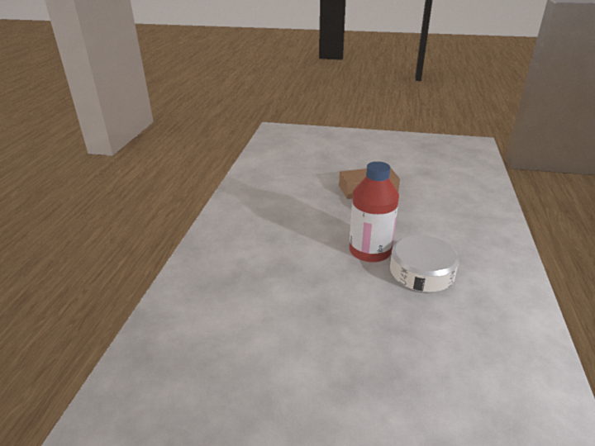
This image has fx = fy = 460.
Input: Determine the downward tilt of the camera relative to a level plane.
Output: 34 degrees
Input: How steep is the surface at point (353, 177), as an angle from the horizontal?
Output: 0 degrees
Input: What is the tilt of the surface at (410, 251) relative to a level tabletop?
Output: 0 degrees
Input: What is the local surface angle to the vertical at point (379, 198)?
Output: 34 degrees
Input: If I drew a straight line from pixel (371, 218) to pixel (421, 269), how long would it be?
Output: 90 mm
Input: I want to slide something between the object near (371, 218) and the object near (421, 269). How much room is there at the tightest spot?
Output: 9 mm
